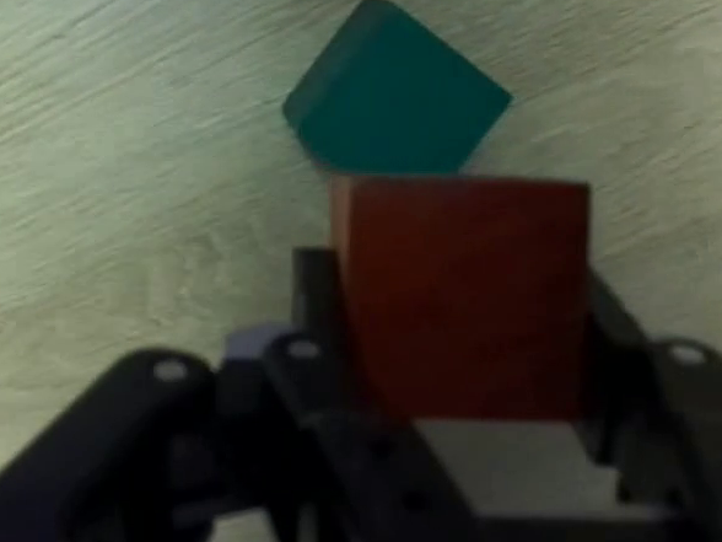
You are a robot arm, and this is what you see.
If the camera's view of one object were obstructed by the other after lining them up, which would be doing the obstructing, the red block at [462, 247] or the green block at [395, 106]? -> The red block.
If this photo were rotated 180 degrees, which would then sit nearer the top edge, the red block at [462, 247] or the green block at [395, 106]? -> The red block.
If you index the photo as a matrix with rows counted from the top, does the red block at [462, 247] sit in an earlier row than the green block at [395, 106]? -> No.
If a cord tied at the lens exactly reached the green block at [395, 106], would it be too short for the red block at [462, 247]? -> No.
